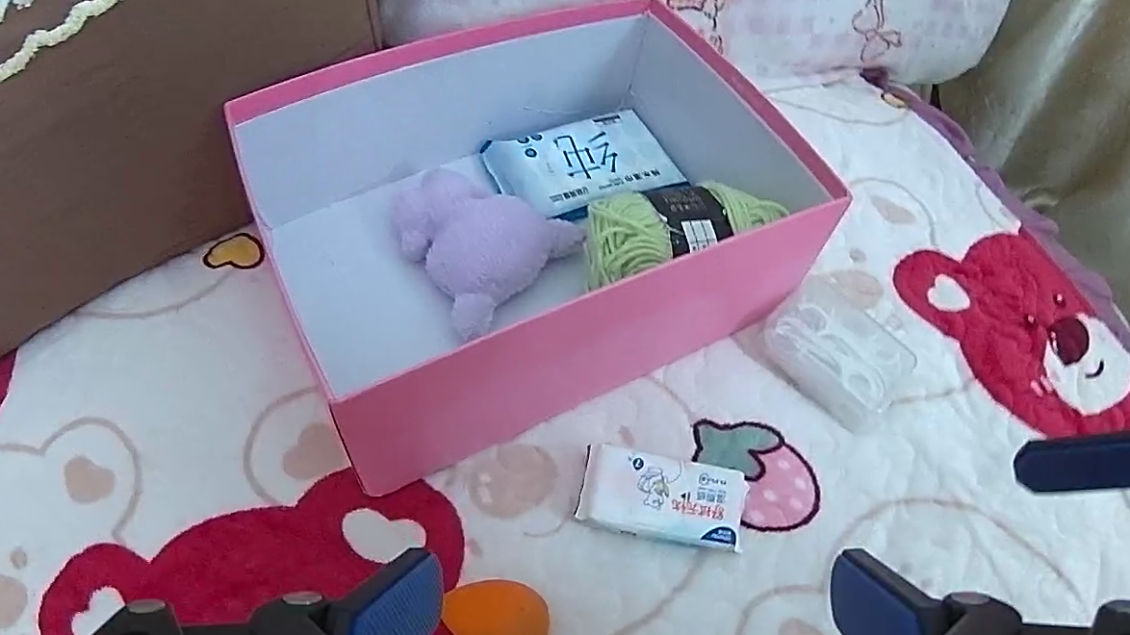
In a top-to-bottom list of what's in the photo, would the small tissue pack at column 661, row 495 be placed ahead of the blue wipes pack at column 576, row 168?
Answer:
no
If I put my fingers on the right side of the purple plush at column 479, row 241, from the camera's view, are they between the purple plush at column 479, row 241 and the small tissue pack at column 661, row 495?
Answer:
yes
